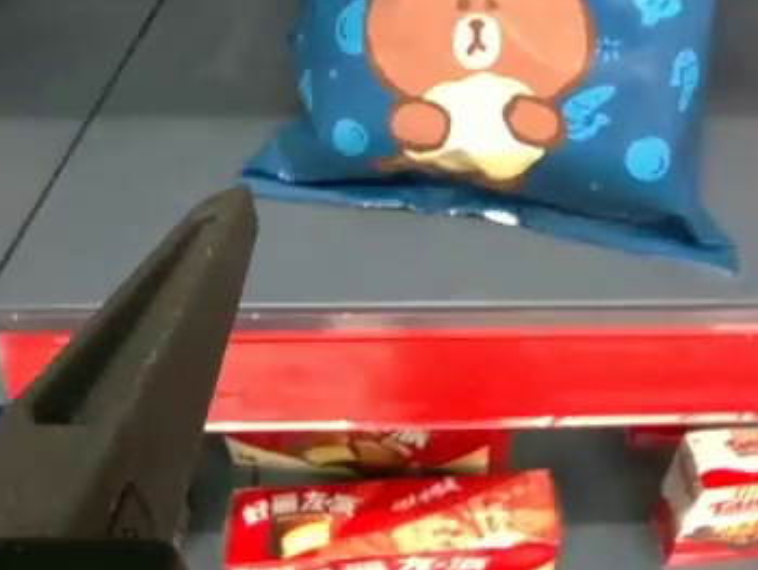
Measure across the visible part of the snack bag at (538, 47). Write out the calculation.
Real span ~ 14.6 cm
Endpoints: (294, 37), (706, 54)
Span in pixels = sqrt((706 - 294)**2 + (54 - 37)**2) = 412 px
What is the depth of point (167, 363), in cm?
8.7
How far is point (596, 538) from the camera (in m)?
0.554
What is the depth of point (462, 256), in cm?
26.2
